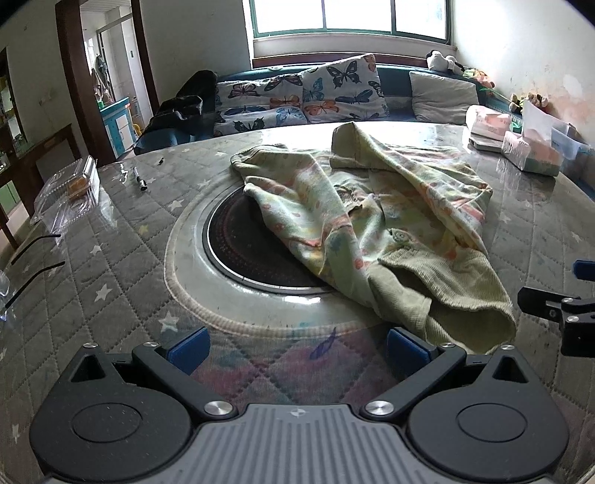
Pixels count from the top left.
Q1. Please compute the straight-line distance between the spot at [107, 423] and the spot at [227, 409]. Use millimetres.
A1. 31 mm

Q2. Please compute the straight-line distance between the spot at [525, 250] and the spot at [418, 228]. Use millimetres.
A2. 141 mm

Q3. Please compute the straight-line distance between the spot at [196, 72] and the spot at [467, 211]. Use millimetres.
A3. 2134 mm

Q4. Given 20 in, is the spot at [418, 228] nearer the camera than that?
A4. yes

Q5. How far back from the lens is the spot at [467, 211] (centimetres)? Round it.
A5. 26 cm

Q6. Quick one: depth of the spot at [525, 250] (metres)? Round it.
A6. 0.24 m

